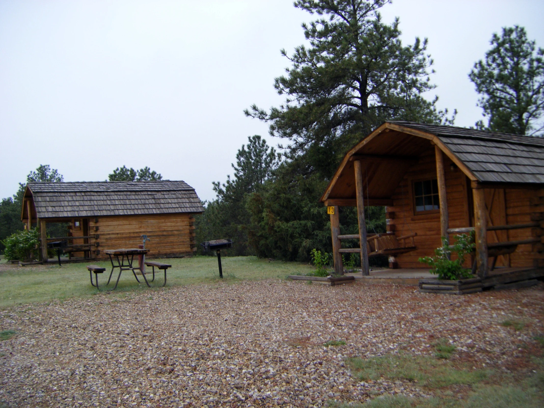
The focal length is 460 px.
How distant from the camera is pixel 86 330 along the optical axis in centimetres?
716

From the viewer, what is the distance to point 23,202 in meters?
24.1

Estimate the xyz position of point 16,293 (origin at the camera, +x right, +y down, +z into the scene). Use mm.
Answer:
(-6270, 2196, 11211)

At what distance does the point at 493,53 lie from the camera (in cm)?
2642

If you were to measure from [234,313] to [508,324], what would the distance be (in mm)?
4338

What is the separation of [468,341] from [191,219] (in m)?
18.7

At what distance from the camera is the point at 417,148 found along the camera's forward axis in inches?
472

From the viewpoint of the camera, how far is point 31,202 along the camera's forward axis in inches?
942

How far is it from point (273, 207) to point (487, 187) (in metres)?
11.8

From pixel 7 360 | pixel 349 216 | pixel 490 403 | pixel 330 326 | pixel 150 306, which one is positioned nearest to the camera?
pixel 490 403

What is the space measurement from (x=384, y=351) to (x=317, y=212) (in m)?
13.3

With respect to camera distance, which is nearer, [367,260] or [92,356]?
[92,356]

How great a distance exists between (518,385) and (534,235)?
692 centimetres

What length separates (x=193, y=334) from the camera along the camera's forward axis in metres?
6.63

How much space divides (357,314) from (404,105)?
13.5 metres

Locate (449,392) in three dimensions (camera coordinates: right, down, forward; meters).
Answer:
(1.63, 1.73, 4.18)

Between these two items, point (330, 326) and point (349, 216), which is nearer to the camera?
point (330, 326)

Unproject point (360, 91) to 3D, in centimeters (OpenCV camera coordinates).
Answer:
(393, -500, 2034)

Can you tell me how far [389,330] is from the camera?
6363mm

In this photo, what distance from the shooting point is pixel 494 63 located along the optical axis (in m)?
26.5

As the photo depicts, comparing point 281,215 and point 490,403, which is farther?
point 281,215

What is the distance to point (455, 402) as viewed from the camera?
3945mm

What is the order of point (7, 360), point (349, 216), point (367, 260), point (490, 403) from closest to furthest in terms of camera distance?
point (490, 403) → point (7, 360) → point (367, 260) → point (349, 216)
